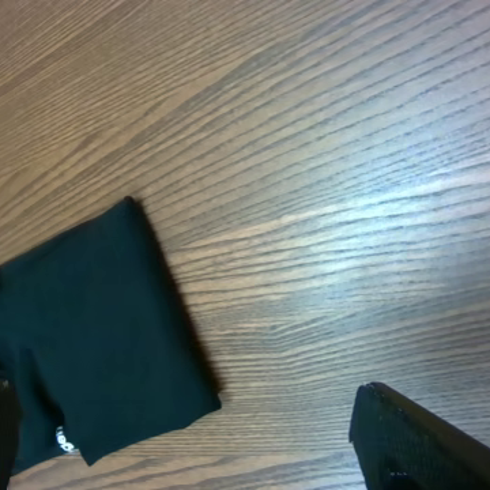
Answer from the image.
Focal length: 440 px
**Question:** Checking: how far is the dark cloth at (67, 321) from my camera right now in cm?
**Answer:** 38.5 centimetres

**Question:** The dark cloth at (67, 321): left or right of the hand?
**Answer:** Left

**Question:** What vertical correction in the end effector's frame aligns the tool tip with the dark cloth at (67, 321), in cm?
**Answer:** Down by 15.1 centimetres

